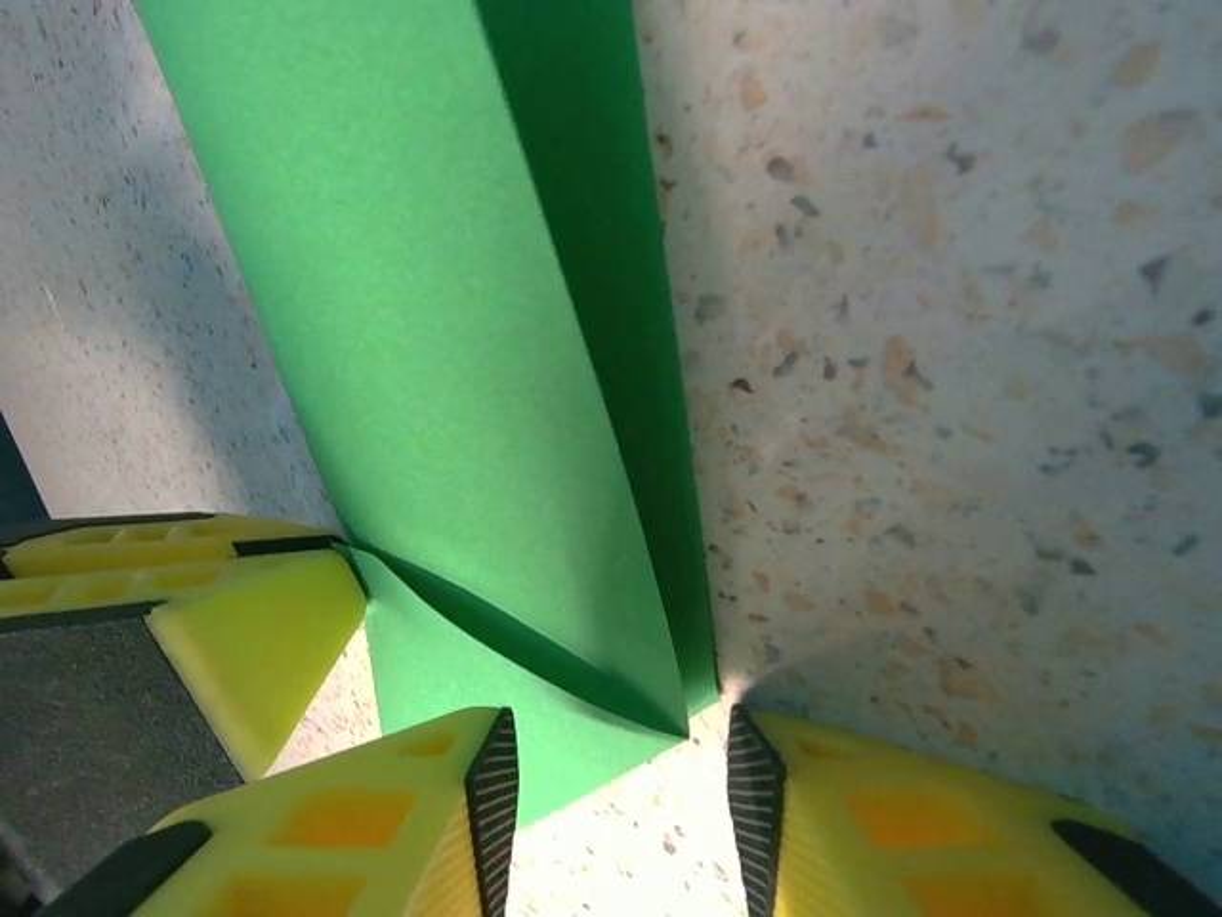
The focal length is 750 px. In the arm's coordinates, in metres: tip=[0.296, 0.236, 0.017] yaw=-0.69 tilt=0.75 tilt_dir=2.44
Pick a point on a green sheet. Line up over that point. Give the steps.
Green sheet: pixel (426, 167)
Spot straight below the gripper: (656, 717)
Gap right in the picture ≈ -0.031 m
Gap up in the picture ≈ 0.065 m
Picture right, in the arm's axes = (cos(yaw), sin(yaw)) = (cos(-0.69), sin(-0.69)) = (0.771, -0.637)
Picture up, in the arm's axes = (-sin(yaw), cos(yaw)) = (0.637, 0.771)
Move = gap right × picture right + gap up × picture up = -0.031 × (0.771, -0.637) + 0.065 × (0.637, 0.771) = (0.018, 0.070) m
New position = tip + move = (0.296, 0.236) + (0.018, 0.070) = (0.314, 0.306) m
Length of the move = √(0.018² + 0.070²) = 0.072 m
Lined up before moving (within 0.02 m)? 0.072 ≥ 0.02, so no
